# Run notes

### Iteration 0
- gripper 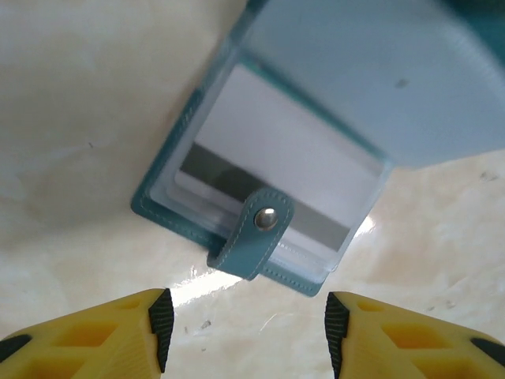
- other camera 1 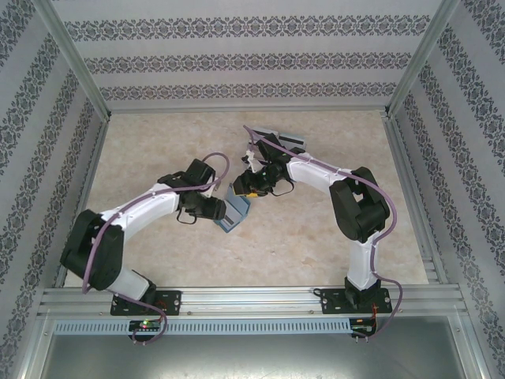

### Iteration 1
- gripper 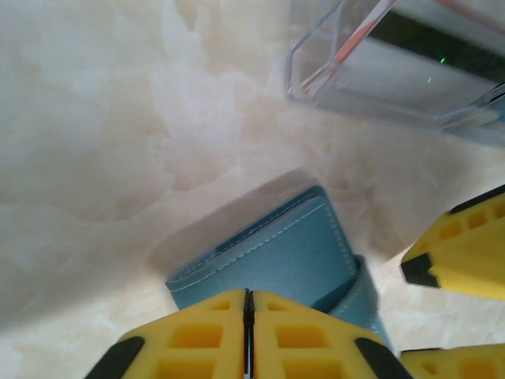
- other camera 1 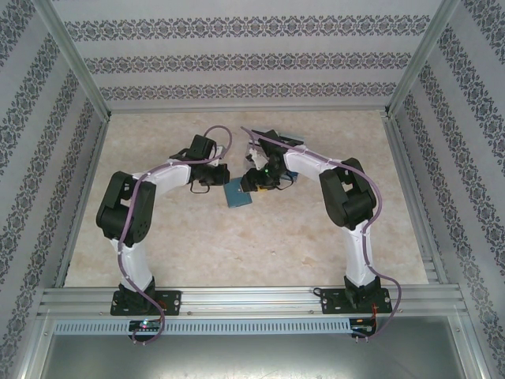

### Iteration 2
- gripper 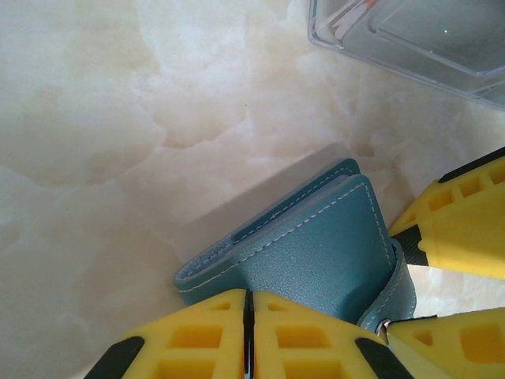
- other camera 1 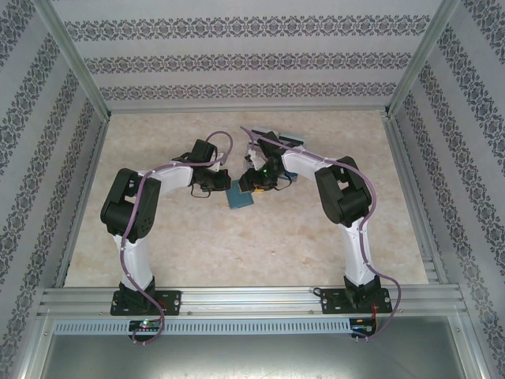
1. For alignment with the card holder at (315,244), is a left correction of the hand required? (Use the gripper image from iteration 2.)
No.
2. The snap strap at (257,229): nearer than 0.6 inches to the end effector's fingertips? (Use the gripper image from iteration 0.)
No.
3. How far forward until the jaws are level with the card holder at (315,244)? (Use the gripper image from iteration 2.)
0.6 inches.
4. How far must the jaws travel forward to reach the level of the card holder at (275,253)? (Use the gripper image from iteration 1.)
1.1 inches.
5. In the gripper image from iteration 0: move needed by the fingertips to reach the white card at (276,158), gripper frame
0.5 inches right; 1.0 inches up; 2.4 inches forward.
